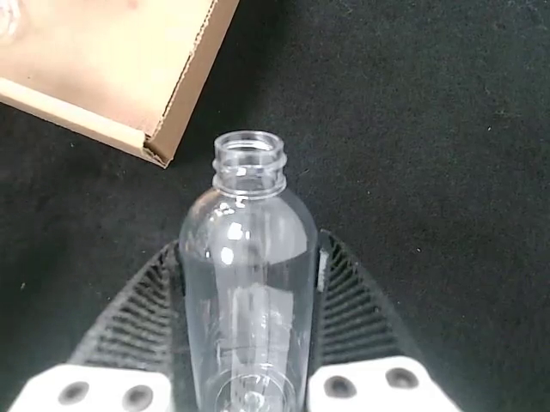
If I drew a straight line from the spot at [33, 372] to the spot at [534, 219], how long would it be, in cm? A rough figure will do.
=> 27
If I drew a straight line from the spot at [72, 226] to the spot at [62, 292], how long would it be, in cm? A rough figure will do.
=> 3
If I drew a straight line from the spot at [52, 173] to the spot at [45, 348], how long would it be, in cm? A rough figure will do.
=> 9
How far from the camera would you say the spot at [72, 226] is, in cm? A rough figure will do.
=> 20
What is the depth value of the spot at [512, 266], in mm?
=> 204
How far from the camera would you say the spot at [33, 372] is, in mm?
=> 191
